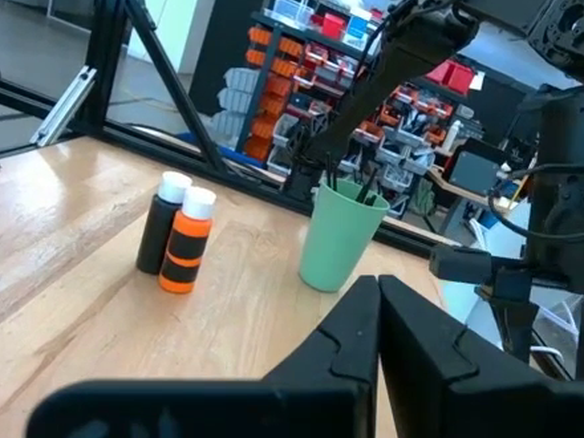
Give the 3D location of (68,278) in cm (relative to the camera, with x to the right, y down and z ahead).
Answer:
(-19.2, 5.1, 39.3)

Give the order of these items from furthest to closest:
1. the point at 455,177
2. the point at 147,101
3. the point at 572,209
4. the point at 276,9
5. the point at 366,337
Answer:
1. the point at 147,101
2. the point at 276,9
3. the point at 455,177
4. the point at 572,209
5. the point at 366,337

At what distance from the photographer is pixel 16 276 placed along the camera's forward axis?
1.226ft

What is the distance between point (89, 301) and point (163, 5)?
4307mm

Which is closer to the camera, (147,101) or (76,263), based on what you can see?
(76,263)

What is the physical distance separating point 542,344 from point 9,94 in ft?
2.930

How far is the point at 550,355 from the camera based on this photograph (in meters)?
0.528

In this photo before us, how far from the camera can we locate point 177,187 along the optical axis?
0.408 metres

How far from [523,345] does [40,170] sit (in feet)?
1.867

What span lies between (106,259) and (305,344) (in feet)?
1.347

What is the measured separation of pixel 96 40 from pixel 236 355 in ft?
1.842

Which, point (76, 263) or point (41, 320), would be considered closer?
point (41, 320)

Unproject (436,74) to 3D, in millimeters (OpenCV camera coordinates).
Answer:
(715, -713, 2080)

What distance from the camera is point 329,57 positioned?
2.334 metres

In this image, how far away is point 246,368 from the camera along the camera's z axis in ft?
1.177

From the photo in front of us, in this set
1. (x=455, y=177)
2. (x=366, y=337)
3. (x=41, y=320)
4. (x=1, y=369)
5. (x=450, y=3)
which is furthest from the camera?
(x=455, y=177)

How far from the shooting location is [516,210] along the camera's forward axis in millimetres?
431

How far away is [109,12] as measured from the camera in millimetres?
670

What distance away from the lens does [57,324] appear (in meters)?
0.339

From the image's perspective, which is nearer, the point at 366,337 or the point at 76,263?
the point at 366,337

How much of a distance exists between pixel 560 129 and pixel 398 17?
271 millimetres

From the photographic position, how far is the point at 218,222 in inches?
23.92

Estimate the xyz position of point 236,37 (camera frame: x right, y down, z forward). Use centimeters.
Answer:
(-44.7, -150.3, 364.3)
